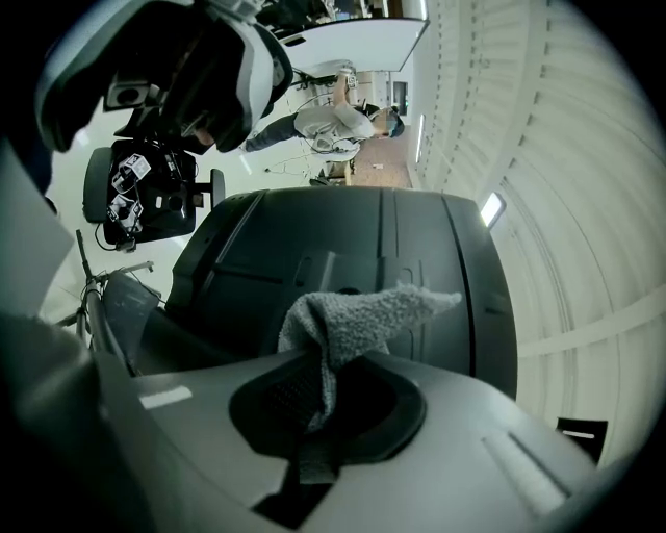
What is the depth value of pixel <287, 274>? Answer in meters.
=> 0.240
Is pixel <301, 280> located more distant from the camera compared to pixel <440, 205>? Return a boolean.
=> false
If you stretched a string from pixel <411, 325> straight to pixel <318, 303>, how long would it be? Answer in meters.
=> 0.059
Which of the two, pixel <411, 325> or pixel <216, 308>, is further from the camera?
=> pixel <216, 308>
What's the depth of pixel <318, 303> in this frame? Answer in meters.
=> 0.099
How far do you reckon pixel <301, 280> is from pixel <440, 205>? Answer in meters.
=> 0.322
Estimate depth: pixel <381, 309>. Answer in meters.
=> 0.089
